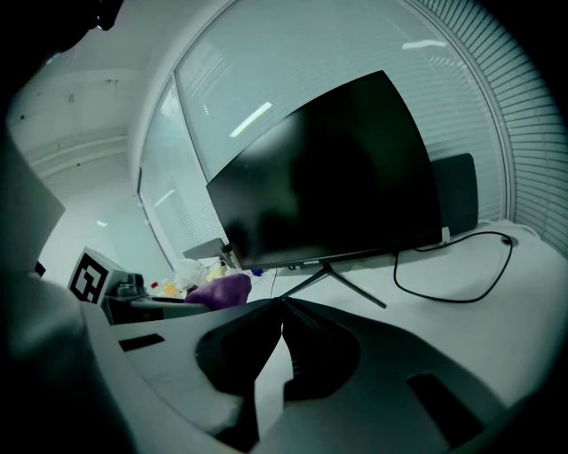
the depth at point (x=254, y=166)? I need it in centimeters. approx. 33 centimeters
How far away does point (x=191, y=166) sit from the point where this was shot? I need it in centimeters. approx. 70 centimeters
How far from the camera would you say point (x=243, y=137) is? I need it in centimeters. approx. 50 centimeters
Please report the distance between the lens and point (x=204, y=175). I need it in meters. approx. 0.66 meters
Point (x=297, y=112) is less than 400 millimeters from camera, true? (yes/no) yes
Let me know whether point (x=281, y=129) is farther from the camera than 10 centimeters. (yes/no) yes
